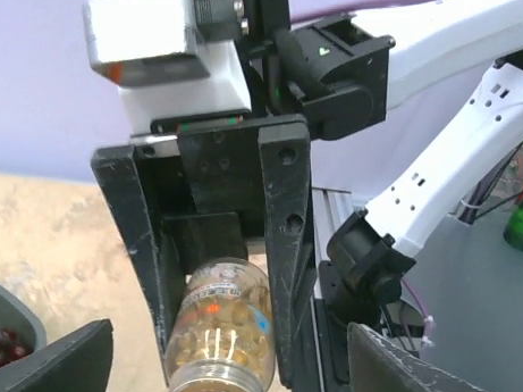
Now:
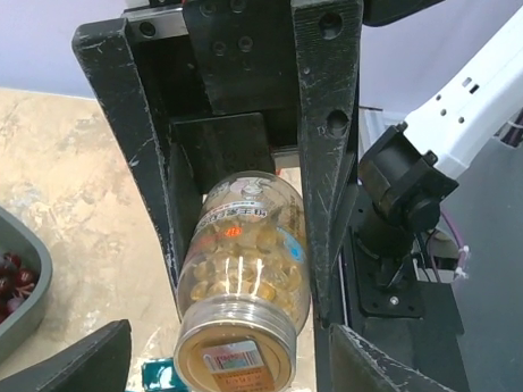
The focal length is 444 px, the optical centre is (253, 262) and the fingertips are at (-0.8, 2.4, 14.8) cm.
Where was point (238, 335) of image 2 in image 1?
[216, 390]
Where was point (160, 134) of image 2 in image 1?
[155, 229]
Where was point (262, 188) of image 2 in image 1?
[237, 271]
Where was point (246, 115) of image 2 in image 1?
[224, 213]
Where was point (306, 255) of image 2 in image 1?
[272, 327]
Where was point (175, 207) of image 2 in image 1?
[165, 287]
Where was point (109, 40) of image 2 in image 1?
[121, 161]
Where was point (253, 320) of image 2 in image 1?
[228, 379]
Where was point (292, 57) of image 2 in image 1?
[259, 175]
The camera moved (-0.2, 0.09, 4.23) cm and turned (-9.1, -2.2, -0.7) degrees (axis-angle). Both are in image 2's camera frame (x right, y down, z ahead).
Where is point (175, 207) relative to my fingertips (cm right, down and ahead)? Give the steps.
Same point in image 1: (165, 287)
Lens distortion: small
With the camera's turn undone = (165, 287) rotated by (9.1, 2.2, 0.7) degrees = (182, 215)
Disparity in y = 215 - 207 = 8 px, too small to triangulate
Depth: about 17.9 cm
Right of the camera = (x - centre x) * depth / focal length = (175 - 253) * 17.9 / 444 = -3.1 cm
Down from the camera = (y - centre y) * depth / focal length = (207 - 262) * 17.9 / 444 = -2.2 cm
From the fingertips = (right, down, depth) - fingertips = (-3.1, -2.2, 17.9) - (-0.8, 2.4, 14.8) = (-2.3, -4.6, 3.1) cm
Between the fingers? no
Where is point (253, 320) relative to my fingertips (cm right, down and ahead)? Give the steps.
Same point in image 1: (228, 379)
Lens distortion: small, but the point shifts too little to triangulate reliably
Depth: about 13.3 cm
Right of the camera = (x - centre x) * depth / focal length = (253 - 253) * 13.3 / 444 = 0.0 cm
Down from the camera = (y - centre y) * depth / focal length = (320 - 262) * 13.3 / 444 = 1.7 cm
From the fingertips = (right, down, depth) - fingertips = (0.0, 1.7, 13.3) - (-0.8, 2.4, 14.8) = (0.8, -0.7, -1.5) cm
Between the fingers? maybe
